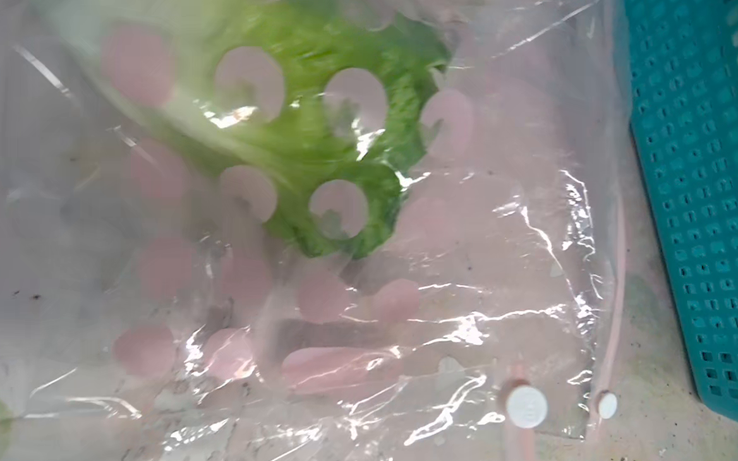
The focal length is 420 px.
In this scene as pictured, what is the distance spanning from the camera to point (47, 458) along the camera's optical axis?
0.609ft

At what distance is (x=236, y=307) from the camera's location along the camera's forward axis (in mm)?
219

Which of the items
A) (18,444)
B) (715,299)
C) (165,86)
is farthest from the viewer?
(715,299)

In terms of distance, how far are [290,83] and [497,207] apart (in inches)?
6.47

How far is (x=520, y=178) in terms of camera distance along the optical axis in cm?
29.0

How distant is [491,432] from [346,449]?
9.1 cm

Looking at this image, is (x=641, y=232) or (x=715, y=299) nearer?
(x=715, y=299)

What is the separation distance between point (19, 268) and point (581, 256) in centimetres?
32.7

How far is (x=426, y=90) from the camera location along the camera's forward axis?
18.2cm

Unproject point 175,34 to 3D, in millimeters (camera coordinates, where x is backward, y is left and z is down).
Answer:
(-162, 70, -65)

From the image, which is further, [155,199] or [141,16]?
[155,199]

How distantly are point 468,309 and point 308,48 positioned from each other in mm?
166

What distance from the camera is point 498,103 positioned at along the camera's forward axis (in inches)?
11.71

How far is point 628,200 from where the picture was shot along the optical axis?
1.019 ft

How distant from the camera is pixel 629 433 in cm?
27.5

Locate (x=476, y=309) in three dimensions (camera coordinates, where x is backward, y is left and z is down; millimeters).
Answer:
(-262, -66, 48)

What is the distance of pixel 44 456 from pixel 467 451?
22.5 cm

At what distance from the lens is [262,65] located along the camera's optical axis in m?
0.165

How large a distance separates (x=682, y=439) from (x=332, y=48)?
0.326 meters

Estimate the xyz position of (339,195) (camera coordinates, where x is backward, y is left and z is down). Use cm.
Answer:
(-17.7, 1.3, -1.2)

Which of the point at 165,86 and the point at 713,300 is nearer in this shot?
the point at 165,86

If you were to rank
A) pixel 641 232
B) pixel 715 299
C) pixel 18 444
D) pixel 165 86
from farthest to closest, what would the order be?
pixel 641 232 → pixel 715 299 → pixel 18 444 → pixel 165 86

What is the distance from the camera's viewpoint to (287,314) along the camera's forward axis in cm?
22.3
